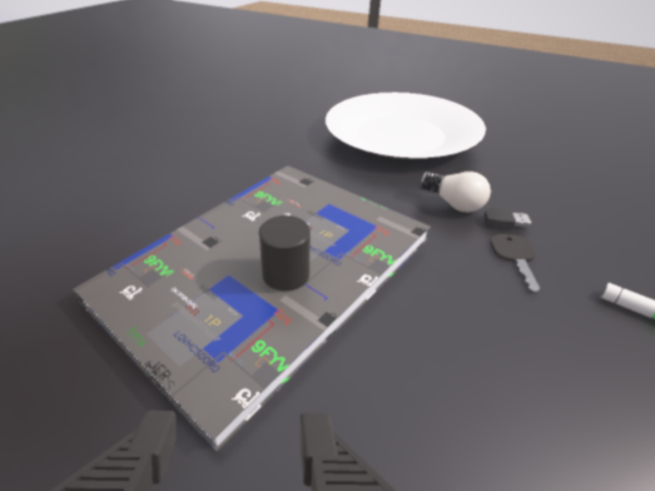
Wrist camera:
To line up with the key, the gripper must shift right.
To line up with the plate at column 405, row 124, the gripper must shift right.
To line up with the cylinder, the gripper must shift right.
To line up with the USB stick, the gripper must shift right.
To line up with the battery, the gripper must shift right.
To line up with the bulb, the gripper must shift right.
